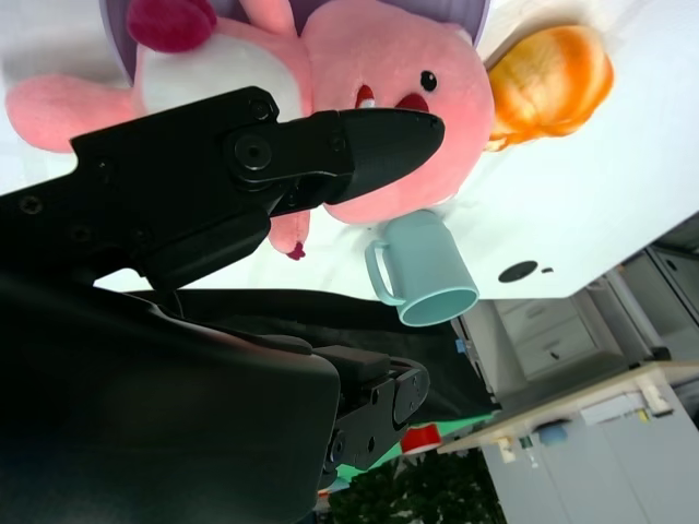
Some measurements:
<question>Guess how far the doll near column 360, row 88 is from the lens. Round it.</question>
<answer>I'd estimate 7 in.</answer>
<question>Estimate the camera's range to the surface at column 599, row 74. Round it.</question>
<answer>It's about 11 in away.</answer>
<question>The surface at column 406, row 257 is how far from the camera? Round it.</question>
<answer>Its depth is about 16 in.</answer>
